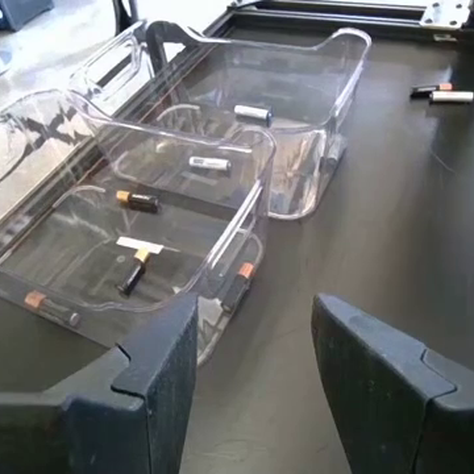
What's the horizontal offset of the black-and-copper battery at (136, 270) from the tool tip in this view?
A) right 3.2 inches
B) left 3.2 inches
Answer:
B
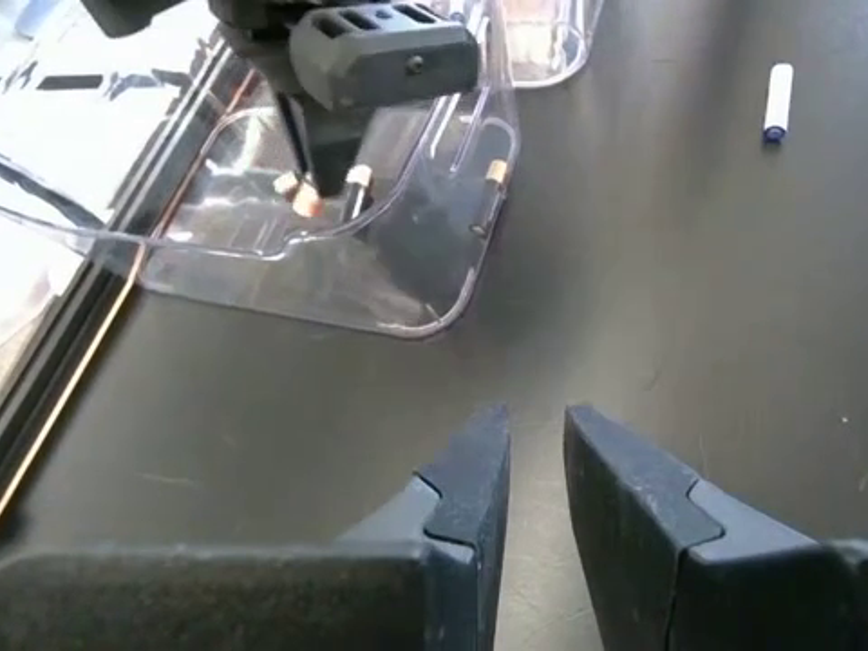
What's the horizontal offset of the white battery from the tool tip in this view?
A) left 5.7 inches
B) right 5.7 inches
Answer:
B
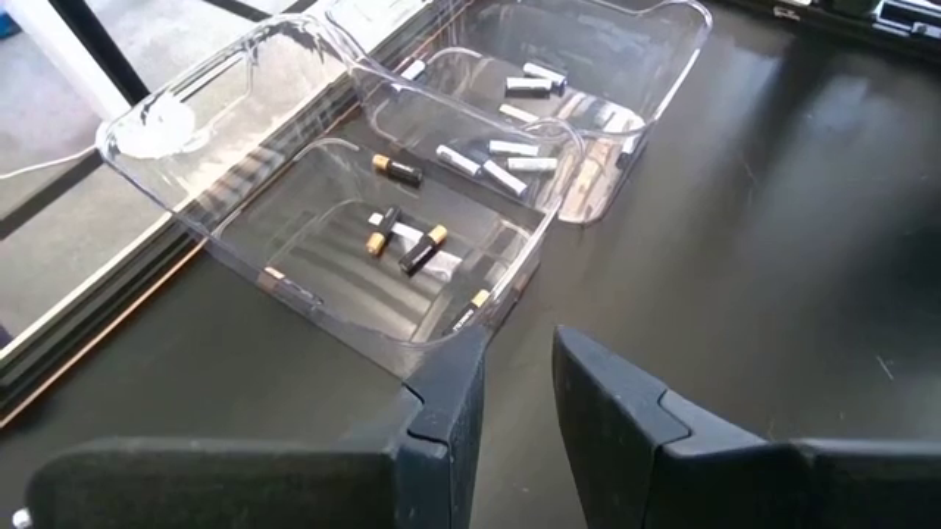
What's the horizontal offset of the black-and-copper battery at (422, 250) from the tool tip in this view?
A) left 2.0 inches
B) right 2.0 inches
Answer:
A
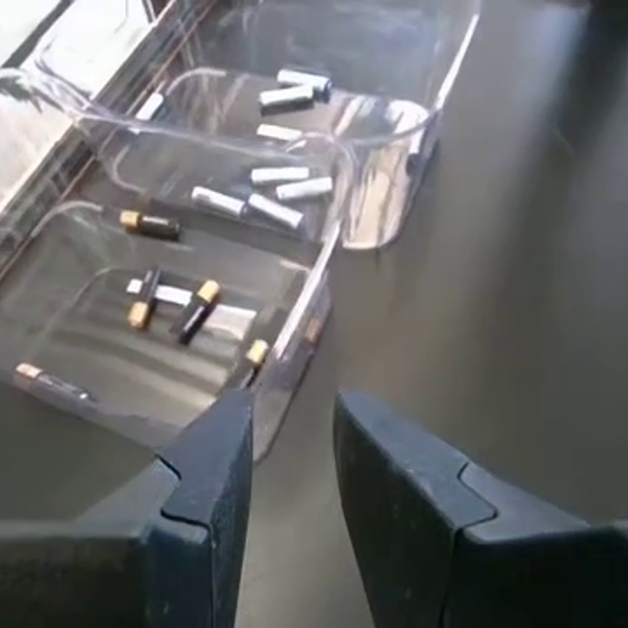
What's the horizontal offset of the black-and-copper battery at (192, 316) from the tool tip in this view?
A) left 1.7 inches
B) right 1.7 inches
Answer:
A
